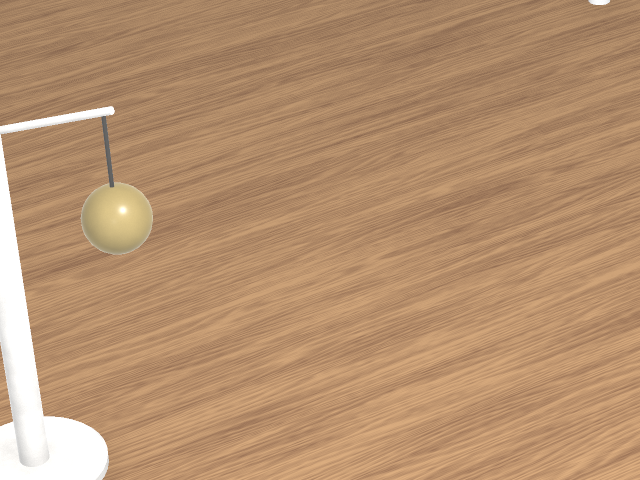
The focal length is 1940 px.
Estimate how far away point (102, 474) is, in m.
1.71
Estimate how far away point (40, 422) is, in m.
1.69
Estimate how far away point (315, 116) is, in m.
2.29
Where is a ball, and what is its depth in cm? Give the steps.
Pixel: (116, 218)
Edge pixels: (101, 186), (132, 250)
Size in pixels = √((132 - 101)² + (250 - 186)²) = 71 px
Physical size ≈ 5.6 cm
Depth = focal length × physical size / size in pixels = 1940 × 5.6 / 71 = 153.0 cm
